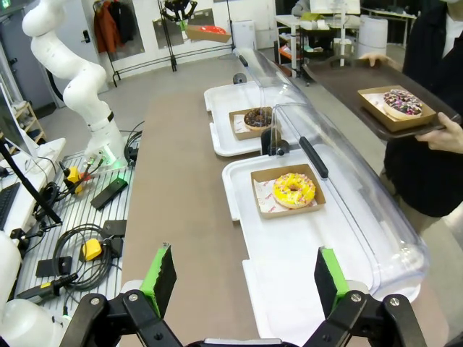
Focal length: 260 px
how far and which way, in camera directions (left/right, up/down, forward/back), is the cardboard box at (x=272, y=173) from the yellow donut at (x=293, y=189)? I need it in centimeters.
left: 3.9; up: 3.6; forward: 5.1

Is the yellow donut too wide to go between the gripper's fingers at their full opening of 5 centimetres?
Yes.

